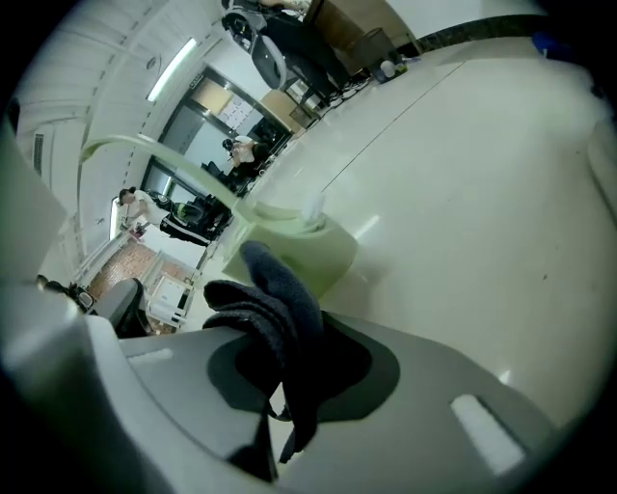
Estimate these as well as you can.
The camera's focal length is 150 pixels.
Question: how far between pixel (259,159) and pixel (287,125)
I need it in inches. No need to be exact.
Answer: ~38 in

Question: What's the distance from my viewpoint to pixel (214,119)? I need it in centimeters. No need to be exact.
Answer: Its depth is about 224 cm.

